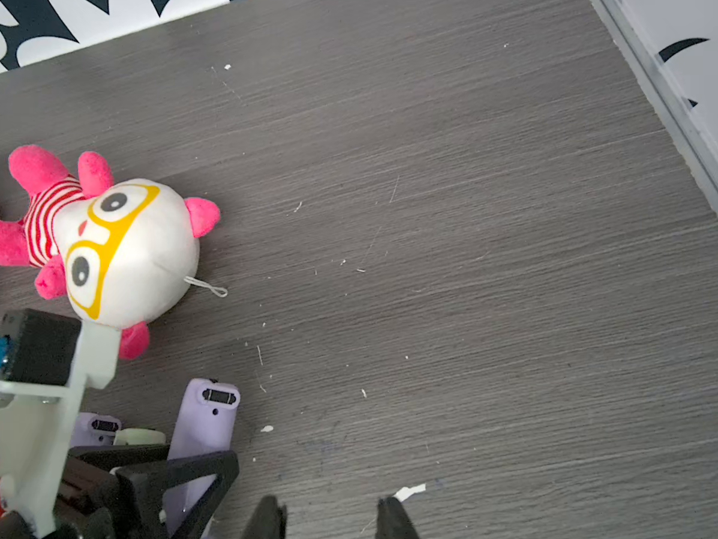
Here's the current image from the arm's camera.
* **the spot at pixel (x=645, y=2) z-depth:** 41.1 centimeters.
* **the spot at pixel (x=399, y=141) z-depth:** 38.6 centimeters.
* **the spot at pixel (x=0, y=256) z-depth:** 32.2 centimeters.
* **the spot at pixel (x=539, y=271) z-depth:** 32.4 centimeters.
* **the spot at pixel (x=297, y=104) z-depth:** 42.1 centimeters.
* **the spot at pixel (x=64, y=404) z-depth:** 17.4 centimeters.
